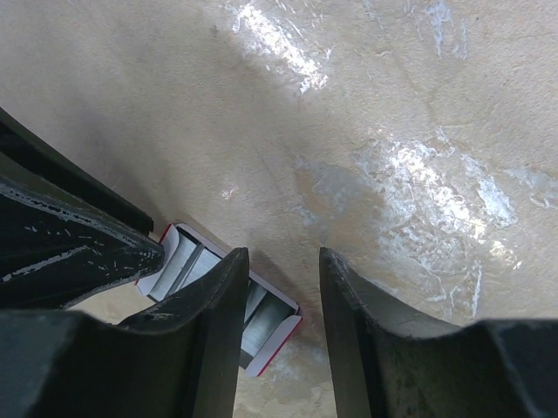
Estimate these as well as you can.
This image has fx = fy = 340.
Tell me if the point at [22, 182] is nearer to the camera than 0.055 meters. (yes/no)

No.

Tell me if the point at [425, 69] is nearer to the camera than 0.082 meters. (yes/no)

No.

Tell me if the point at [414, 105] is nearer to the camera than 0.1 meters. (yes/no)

No.

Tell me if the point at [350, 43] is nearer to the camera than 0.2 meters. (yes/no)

Yes.

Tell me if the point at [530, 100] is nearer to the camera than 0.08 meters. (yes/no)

No.

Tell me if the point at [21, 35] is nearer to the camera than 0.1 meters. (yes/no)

No.

